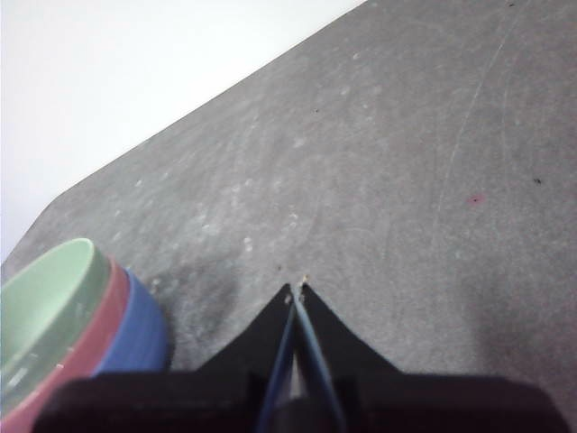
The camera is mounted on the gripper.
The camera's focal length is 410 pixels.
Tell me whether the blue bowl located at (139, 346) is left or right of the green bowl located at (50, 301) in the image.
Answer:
right
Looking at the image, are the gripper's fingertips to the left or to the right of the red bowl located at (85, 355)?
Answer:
right
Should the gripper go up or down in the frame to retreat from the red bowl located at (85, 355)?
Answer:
up
